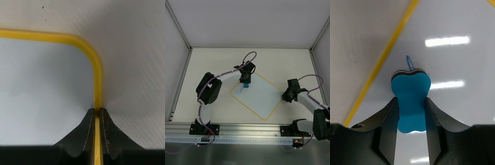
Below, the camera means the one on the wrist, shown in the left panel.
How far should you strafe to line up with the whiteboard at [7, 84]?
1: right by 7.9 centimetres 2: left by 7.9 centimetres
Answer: 2: left by 7.9 centimetres
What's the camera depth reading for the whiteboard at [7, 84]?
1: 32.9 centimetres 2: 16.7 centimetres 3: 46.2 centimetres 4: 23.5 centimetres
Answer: 2: 16.7 centimetres
